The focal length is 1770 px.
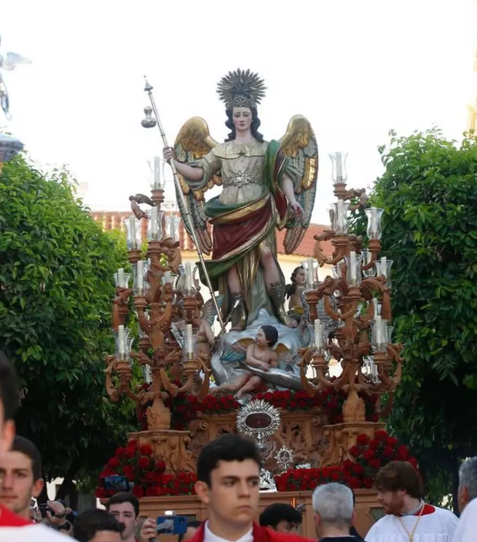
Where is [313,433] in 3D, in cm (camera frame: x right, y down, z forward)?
(78, 170, 1850)

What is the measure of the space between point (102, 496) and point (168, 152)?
4.65 m

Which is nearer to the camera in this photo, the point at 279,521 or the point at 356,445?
the point at 279,521

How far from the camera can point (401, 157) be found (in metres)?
26.3

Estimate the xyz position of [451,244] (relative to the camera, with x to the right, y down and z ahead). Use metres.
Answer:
(3.03, -0.38, 25.16)

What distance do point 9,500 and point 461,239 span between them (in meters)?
18.4

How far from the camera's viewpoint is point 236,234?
65.9 ft

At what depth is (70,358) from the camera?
26259 millimetres

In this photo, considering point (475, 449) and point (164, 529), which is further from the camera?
point (475, 449)

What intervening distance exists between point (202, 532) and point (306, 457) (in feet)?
38.4

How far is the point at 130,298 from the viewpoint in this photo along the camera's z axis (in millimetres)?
18086

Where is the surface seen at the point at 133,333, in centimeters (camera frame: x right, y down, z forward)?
(-166, 100, 2801)

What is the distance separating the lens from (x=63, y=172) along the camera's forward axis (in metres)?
28.9

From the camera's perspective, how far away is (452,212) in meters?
25.2

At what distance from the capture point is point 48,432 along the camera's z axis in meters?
27.4

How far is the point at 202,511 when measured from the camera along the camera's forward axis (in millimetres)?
17462

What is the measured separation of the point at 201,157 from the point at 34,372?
23.3 feet

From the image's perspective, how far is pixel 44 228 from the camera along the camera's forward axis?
87.5 ft

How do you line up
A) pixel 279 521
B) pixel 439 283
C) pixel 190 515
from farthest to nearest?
pixel 439 283 → pixel 190 515 → pixel 279 521

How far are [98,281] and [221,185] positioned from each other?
8.80 meters

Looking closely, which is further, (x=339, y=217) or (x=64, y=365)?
(x=64, y=365)

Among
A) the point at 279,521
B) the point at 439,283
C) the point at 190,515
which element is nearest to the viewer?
the point at 279,521

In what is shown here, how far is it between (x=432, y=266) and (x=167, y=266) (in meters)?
7.72
